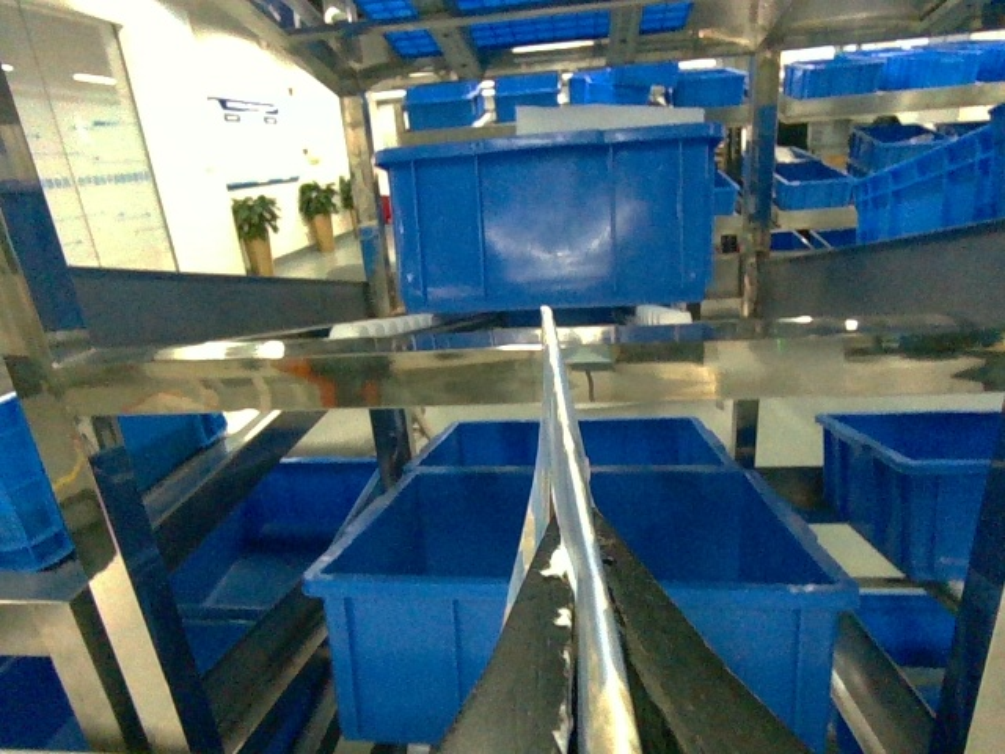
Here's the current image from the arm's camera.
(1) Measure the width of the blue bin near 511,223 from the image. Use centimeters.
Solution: Looks like 17.1 centimeters.
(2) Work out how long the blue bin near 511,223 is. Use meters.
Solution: Probably 0.325 meters.
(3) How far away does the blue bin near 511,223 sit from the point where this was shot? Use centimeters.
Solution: About 64.9 centimeters.
